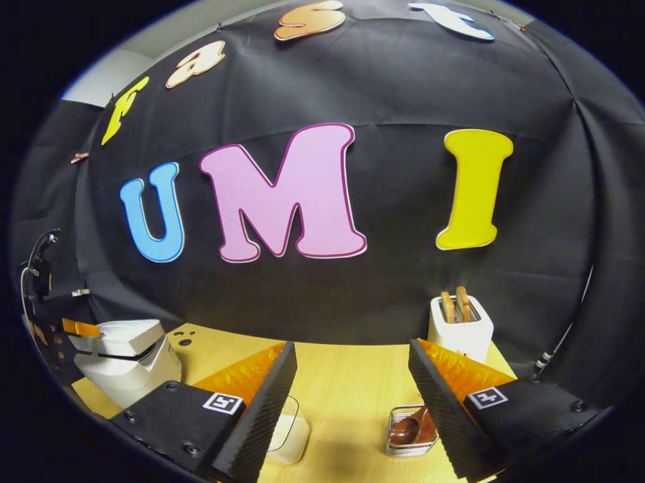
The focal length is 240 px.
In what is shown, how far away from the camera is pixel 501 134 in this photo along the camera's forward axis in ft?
1.061

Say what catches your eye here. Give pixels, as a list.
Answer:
- chopstick holder (407, 448)

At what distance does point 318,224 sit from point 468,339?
406 mm

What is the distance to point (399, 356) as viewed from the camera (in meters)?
0.538

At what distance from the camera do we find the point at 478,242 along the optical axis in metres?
0.439

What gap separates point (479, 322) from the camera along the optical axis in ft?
1.204

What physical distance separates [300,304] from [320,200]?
1.028ft

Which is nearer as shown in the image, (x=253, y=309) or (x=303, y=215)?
(x=303, y=215)

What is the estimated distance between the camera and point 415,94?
1.151 ft

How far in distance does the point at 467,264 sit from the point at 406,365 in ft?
1.099

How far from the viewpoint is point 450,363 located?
3.67 inches

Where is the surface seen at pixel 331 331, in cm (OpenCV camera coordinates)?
(2.2, 28.8, 60.5)

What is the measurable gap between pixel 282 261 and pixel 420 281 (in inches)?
13.11

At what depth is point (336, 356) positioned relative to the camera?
0.581 meters

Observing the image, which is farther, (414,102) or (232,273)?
(232,273)

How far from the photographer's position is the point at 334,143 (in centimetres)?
42.0

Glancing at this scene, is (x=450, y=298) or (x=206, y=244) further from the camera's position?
(x=206, y=244)

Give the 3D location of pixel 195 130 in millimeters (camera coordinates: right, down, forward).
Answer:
(-338, -328, 467)
